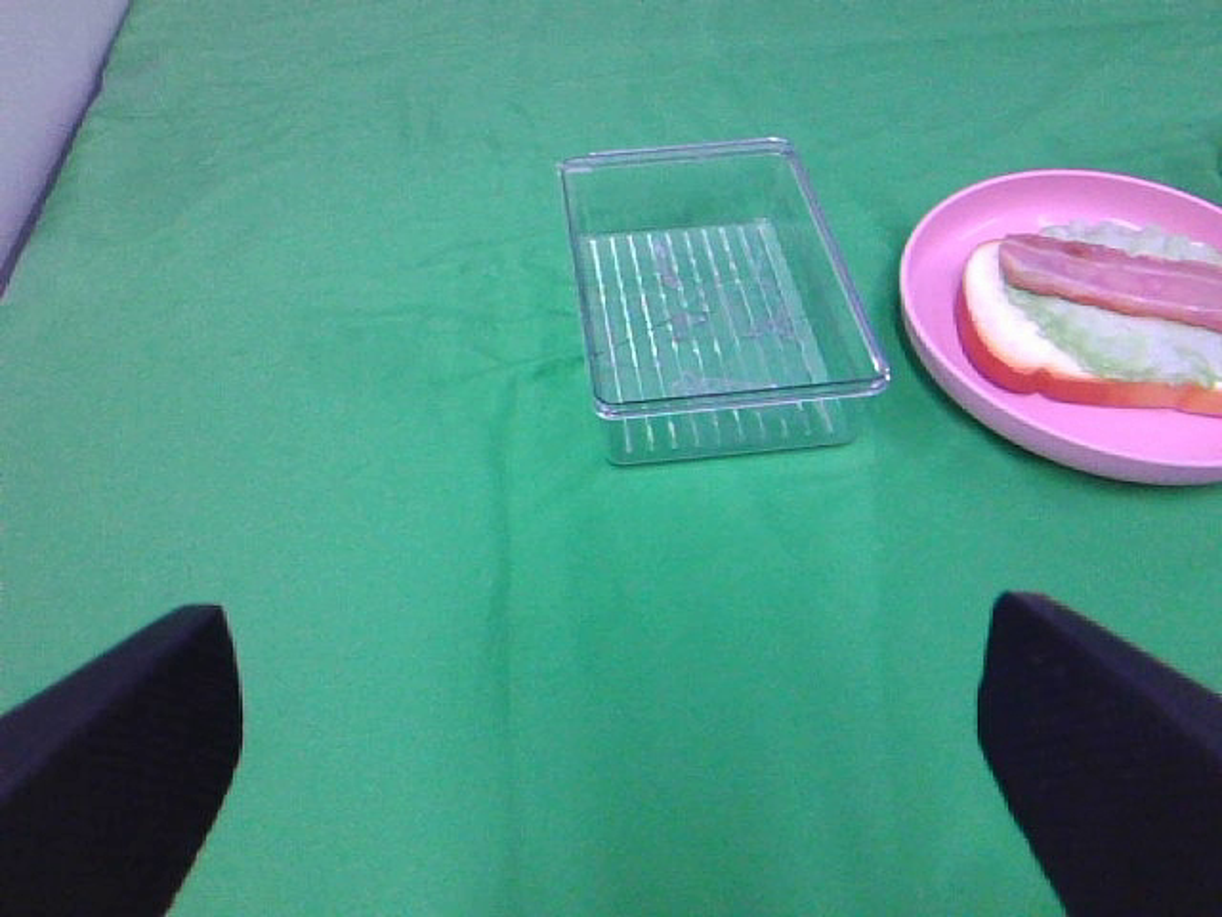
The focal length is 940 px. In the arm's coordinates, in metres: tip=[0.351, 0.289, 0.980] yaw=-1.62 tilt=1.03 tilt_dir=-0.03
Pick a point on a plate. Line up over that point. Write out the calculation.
Plate: pixel (1127, 444)
Going straight down, the gripper lands: below the picture
Gap right in the picture ≈ 0.245 m
Gap up in the picture ≈ 0.217 m
Picture right, in the arm's axes = (cos(yaw), sin(yaw)) = (cos(-1.62), sin(-1.62)) = (-0.049, -0.999)
Picture up, in the arm's axes = (-sin(yaw), cos(yaw)) = (0.999, -0.049)
Move = gap right × picture right + gap up × picture up = 0.245 × (-0.049, -0.999) + 0.217 × (0.999, -0.049) = (0.205, -0.255) m
Goal = tip + move = (0.351, 0.289) + (0.205, -0.255) = (0.556, 0.034) m
Distance to move = √(0.205² + (-0.255)²) = 0.327 m
Lined up before the move (within 0.02 m)? 0.327 ≥ 0.02, so no
